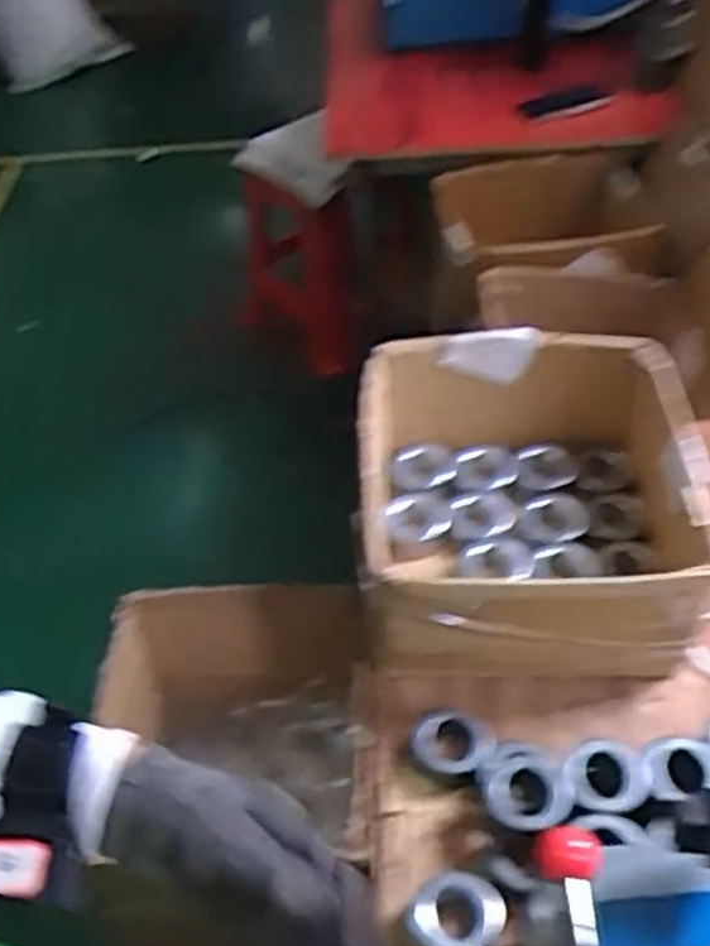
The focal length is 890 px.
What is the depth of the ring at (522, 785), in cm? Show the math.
Edge pixels: (480, 790), (573, 790)
True size: about 8.1 cm
Apparent size = 573 - 480 = 93 px
Depth = focal length * true size / apparent size = 890 * 8.1 / 93 = 77.5 cm
